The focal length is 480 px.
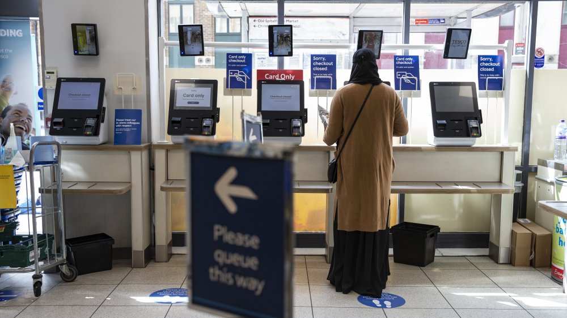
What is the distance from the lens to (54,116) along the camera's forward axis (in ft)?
13.8

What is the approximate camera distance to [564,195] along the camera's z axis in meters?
4.12

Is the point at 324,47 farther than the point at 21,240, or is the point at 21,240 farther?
the point at 324,47

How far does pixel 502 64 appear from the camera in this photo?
4.46 m

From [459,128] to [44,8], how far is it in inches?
155

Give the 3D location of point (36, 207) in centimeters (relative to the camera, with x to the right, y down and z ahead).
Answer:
(-190, 37, 366)

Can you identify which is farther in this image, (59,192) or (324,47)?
(324,47)

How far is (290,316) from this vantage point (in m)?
1.40

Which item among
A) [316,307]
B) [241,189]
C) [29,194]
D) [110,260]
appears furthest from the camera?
[29,194]

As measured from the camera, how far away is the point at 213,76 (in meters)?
4.77

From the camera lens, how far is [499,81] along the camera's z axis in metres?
4.46

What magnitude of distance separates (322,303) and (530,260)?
7.11ft

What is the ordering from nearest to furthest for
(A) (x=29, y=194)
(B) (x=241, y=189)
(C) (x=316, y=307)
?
1. (B) (x=241, y=189)
2. (C) (x=316, y=307)
3. (A) (x=29, y=194)

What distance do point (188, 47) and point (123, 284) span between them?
7.15 feet

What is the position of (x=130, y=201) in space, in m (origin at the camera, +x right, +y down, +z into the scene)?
(-1.47, 0.40, 4.55)

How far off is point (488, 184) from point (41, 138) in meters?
3.91

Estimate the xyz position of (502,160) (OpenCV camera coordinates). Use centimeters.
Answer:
(203, 2, 442)

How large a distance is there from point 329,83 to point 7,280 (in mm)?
3245

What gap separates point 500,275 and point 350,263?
148 cm

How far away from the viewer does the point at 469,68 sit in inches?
190

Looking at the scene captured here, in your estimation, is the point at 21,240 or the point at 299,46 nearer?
the point at 21,240

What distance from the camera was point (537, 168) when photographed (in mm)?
4793

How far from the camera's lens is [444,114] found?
14.3 ft
